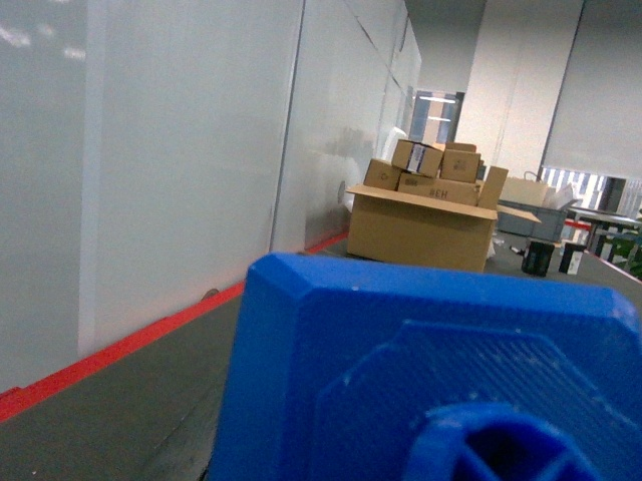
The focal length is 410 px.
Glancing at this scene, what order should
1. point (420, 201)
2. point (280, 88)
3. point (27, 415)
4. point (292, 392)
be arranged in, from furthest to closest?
point (420, 201) > point (280, 88) > point (27, 415) > point (292, 392)

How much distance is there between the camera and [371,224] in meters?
1.464

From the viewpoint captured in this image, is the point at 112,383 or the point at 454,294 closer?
the point at 454,294

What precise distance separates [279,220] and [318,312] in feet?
3.904

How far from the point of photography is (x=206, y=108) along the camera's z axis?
2.621 feet

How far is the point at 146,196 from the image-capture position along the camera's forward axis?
696 millimetres

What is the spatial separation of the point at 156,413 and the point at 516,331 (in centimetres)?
54.1

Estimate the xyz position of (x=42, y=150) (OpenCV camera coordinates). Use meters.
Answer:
(-0.360, -0.125, 0.508)

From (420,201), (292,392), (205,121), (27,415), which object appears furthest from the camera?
(420,201)

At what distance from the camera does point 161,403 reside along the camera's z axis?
1.751 feet

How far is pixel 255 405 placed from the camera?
0.082 m

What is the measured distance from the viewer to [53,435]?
0.452 meters

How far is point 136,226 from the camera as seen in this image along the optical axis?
0.685 metres

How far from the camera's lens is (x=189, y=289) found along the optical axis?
2.849ft

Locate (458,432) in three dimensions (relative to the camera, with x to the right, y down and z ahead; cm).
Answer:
(2.1, 3.0, 6.5)

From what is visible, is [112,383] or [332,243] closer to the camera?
[112,383]

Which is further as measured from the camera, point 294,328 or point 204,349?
point 204,349

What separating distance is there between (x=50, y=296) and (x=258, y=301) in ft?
1.957

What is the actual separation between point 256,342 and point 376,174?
4.733 feet

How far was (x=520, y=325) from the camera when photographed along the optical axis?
7.6 cm

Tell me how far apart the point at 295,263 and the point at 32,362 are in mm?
625

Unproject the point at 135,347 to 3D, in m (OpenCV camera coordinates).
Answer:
(-0.318, 0.164, 0.668)

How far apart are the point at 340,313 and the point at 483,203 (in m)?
1.398
